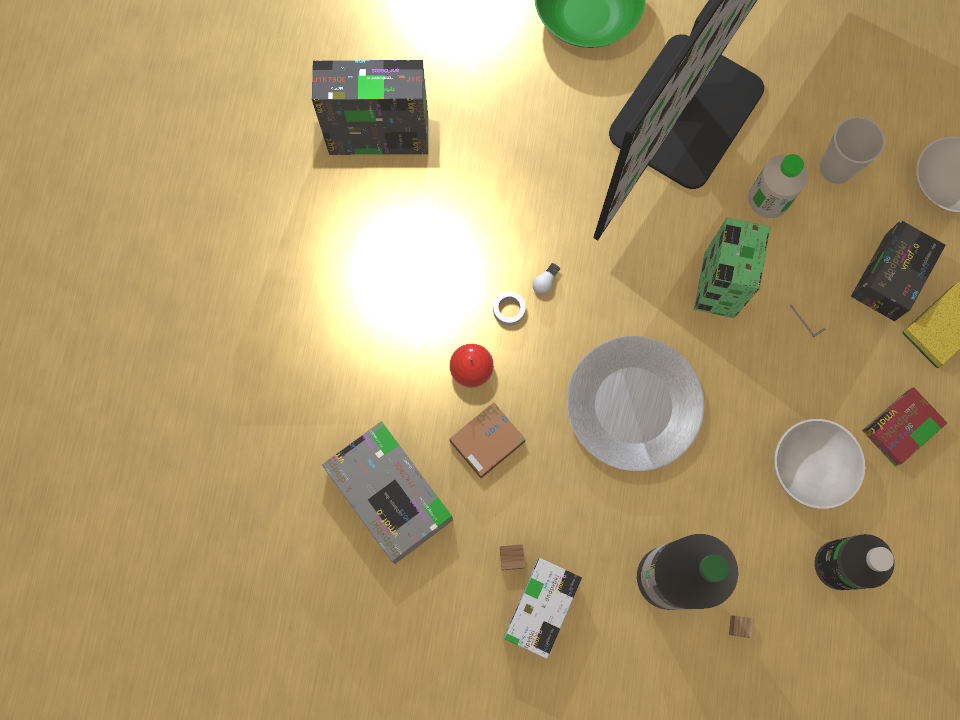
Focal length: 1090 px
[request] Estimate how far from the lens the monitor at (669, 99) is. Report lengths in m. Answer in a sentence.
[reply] The distance from the camera to the monitor at (669, 99) is 1.34 metres.
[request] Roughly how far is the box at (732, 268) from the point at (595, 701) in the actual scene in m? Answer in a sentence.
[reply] The box at (732, 268) and the point at (595, 701) are 0.62 metres apart.
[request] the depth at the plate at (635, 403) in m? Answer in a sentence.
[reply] Relative to the camera, the plate at (635, 403) sits at a depth of 1.58 metres.
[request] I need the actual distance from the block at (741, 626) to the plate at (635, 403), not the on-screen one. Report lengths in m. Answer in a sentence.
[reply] In the real scene, the block at (741, 626) and the plate at (635, 403) are separated by 0.34 metres, point to point.
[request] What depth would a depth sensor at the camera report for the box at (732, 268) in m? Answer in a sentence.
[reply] Along the camera's viewing axis, the box at (732, 268) is 1.47 metres out.
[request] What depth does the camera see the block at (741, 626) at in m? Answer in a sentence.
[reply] The z-distance from the camera to the block at (741, 626) is 1.48 metres.
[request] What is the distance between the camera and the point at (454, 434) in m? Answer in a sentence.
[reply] In this image, the depth of the point at (454, 434) is roughly 1.54 metres.
